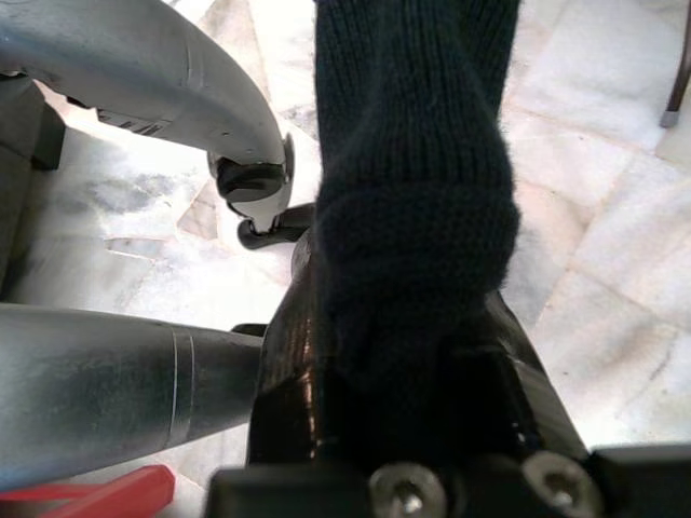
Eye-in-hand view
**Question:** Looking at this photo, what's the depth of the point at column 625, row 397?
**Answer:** Looking through the camera, the point at column 625, row 397 is about 67.4 centimeters away.

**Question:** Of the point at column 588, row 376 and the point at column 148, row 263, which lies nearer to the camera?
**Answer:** Of the two, the point at column 588, row 376 and the point at column 148, row 263, the one nearest the camera is the point at column 588, row 376.

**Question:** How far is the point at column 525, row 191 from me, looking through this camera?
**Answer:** Measured from the camera, the point at column 525, row 191 is 78.2 centimeters away.

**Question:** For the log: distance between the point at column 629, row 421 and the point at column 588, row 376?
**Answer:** A straight line from the point at column 629, row 421 to the point at column 588, row 376 would be 8.3 centimeters long.

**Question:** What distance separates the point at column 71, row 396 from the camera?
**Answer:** The scene depth at the point at column 71, row 396 is 21.5 centimeters.

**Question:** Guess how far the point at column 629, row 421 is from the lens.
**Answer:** The camera's distance to the point at column 629, row 421 comes out to 66.4 centimeters.

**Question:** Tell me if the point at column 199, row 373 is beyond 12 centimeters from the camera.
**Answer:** yes

